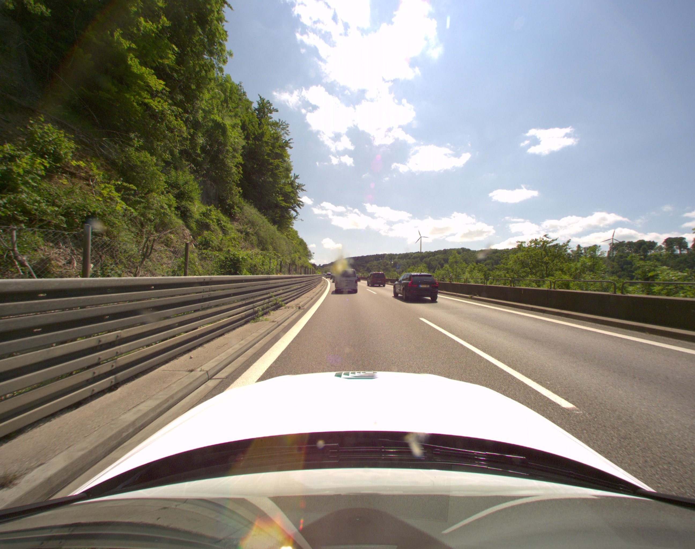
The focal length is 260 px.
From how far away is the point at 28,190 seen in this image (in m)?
7.17

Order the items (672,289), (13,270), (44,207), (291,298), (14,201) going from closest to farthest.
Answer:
1. (13,270)
2. (14,201)
3. (44,207)
4. (291,298)
5. (672,289)

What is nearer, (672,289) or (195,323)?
(195,323)

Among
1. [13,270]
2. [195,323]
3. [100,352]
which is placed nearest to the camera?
[100,352]

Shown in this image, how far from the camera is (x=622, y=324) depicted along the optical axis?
7046 mm

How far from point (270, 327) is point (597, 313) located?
33.6 feet

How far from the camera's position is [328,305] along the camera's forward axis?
502 inches

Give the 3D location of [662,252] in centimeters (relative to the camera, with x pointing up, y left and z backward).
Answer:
(115, -1722, -1441)

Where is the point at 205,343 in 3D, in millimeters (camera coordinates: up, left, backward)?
(-1383, 2914, -5150)

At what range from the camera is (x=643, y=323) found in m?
6.94

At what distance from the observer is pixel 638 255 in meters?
15.9

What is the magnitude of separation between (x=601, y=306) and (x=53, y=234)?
53.6ft

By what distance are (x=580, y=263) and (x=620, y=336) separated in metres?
14.7

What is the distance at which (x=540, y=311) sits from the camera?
9969mm

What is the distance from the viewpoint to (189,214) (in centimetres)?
1409

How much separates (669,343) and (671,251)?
551 inches

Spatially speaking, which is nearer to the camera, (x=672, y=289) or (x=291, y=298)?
(x=291, y=298)

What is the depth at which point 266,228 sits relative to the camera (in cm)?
2438

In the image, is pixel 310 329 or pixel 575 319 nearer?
pixel 310 329

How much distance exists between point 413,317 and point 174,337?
7080mm

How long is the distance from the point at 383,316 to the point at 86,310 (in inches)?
306

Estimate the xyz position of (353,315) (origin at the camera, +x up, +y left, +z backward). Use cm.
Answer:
(-156, -5, -971)

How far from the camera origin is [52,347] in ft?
8.17
